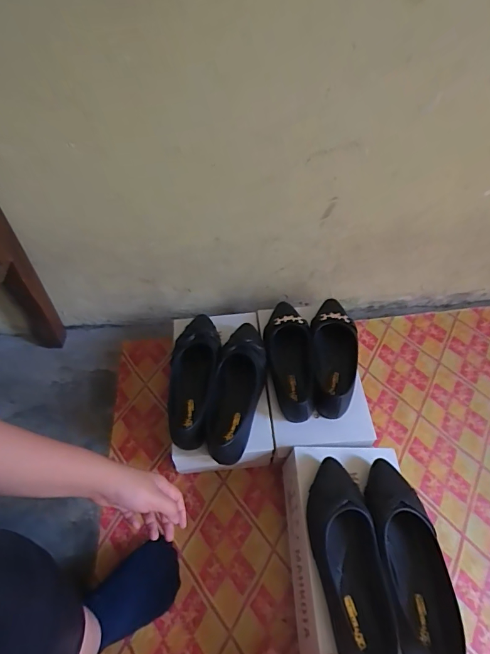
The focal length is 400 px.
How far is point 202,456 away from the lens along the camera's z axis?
630 mm

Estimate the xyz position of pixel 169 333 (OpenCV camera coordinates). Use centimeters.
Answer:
(-17.1, 1.5, 90.2)

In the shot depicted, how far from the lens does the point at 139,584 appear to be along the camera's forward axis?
0.547 m

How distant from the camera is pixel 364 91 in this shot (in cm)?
55.1

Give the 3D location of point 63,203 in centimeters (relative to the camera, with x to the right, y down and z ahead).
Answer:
(-27.8, -18.8, 61.0)

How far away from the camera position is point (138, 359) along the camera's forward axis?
33.11 inches

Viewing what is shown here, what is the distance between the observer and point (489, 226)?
76.0 centimetres

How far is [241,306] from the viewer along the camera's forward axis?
33.63 inches

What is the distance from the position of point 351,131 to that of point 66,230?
47.0 centimetres

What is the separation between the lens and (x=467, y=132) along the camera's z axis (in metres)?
0.616

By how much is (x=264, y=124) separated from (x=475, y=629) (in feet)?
2.530

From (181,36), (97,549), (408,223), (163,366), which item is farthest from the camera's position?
(163,366)

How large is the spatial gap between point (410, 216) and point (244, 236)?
0.985 ft

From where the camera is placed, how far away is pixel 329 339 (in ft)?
2.326

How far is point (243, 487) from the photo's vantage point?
685 mm

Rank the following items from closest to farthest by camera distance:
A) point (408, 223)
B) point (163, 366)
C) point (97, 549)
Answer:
point (97, 549) < point (408, 223) < point (163, 366)

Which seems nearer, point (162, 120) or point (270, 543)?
point (162, 120)

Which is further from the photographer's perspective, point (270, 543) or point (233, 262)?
point (233, 262)

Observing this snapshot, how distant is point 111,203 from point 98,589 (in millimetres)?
556

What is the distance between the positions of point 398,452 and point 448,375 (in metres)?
0.207

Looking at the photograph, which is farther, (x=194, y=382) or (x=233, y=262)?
(x=233, y=262)

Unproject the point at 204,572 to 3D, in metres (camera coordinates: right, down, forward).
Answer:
(-0.064, 0.384, 0.613)

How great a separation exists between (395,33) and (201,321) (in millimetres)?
497
